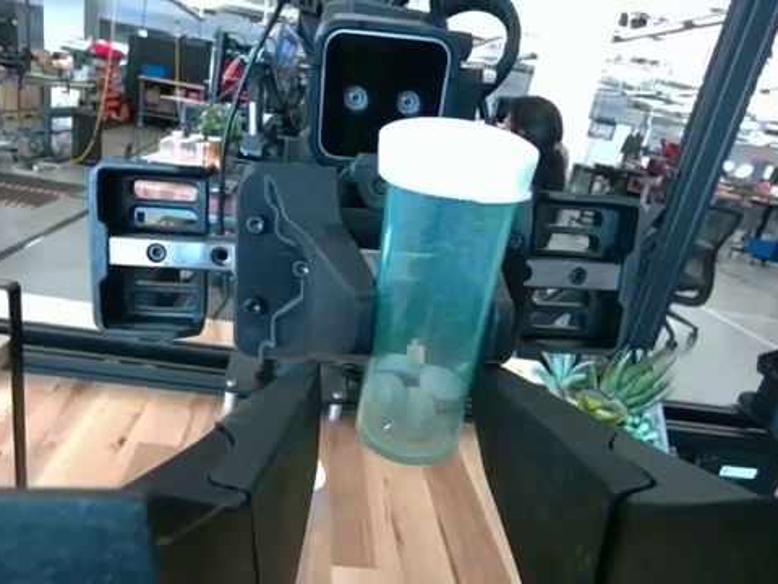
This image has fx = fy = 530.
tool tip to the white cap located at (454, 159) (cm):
4.8
